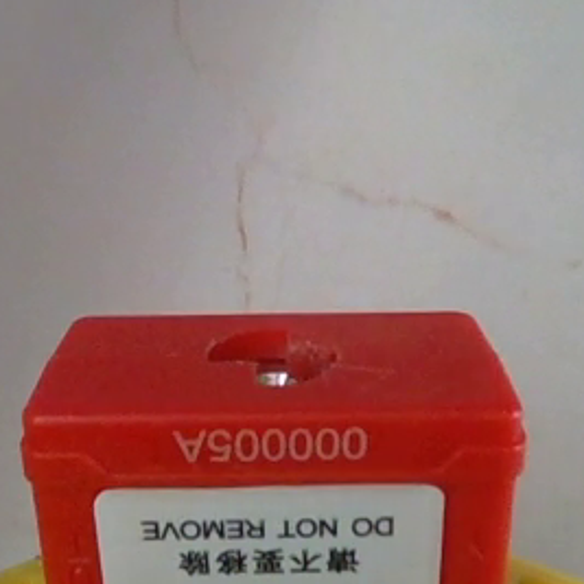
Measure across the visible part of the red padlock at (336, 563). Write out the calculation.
Physical span ≈ 3.6 cm
Endpoints: (44, 563), (504, 563)
Span in pixels = 504 - 44 = 460 px
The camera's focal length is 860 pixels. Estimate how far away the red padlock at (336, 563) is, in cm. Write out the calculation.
Depth = focal length × physical span / span in pixels = 860 × 3.6 / 460 = 6.7 cm
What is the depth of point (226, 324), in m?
0.08
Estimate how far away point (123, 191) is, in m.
0.15
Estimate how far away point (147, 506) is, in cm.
6.6
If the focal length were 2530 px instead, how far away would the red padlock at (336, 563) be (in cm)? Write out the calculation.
Depth = focal length × physical span / span in pixels = 2530 × 3.6 / 460 = 19.8 cm
